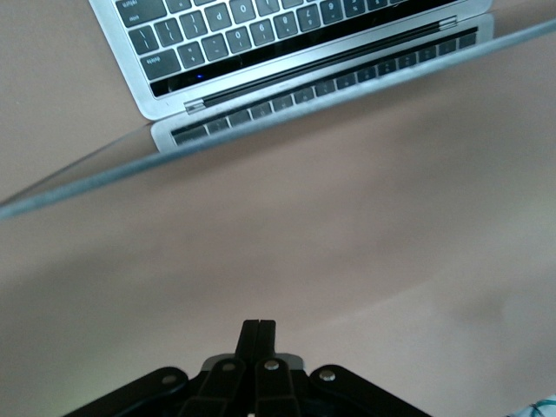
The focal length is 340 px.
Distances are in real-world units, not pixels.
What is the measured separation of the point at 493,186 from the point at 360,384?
1.083ft

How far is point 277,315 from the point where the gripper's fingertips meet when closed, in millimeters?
207

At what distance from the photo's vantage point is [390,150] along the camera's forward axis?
1.034ft

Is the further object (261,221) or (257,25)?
(261,221)

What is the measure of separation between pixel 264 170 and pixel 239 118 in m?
0.050

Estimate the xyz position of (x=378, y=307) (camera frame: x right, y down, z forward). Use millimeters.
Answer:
(113, 111, 389)

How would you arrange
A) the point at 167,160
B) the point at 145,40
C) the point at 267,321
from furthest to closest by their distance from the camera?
the point at 167,160, the point at 145,40, the point at 267,321

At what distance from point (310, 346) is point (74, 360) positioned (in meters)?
0.251

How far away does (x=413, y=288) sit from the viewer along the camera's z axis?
0.388 meters

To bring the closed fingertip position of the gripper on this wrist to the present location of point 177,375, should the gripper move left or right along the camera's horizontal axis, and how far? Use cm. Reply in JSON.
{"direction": "left", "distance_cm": 2.3}

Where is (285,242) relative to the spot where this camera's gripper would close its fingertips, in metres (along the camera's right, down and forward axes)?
(0.015, -0.032, 0.168)

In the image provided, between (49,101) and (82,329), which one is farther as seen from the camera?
(82,329)

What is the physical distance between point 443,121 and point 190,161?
23.5cm

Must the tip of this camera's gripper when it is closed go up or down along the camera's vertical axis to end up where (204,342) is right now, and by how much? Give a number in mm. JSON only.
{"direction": "down", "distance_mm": 78}

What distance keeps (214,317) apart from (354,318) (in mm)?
160

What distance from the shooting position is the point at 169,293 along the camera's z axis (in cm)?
33.0

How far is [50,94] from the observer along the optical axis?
24.7cm

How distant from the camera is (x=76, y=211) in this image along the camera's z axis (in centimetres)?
28.3

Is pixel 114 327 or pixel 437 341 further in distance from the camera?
pixel 437 341

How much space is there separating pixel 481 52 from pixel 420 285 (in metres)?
0.245

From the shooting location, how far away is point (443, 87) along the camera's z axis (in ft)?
0.987

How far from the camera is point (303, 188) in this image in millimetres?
314

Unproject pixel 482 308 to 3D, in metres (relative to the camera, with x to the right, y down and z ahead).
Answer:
(0.256, 0.122, 0.423)

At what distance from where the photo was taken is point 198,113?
269 millimetres

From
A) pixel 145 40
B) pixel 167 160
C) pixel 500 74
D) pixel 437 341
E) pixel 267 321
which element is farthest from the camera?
pixel 437 341

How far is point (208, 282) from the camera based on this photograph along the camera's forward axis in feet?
1.094

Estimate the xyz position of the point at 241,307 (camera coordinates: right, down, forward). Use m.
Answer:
(-0.041, 0.100, 0.353)
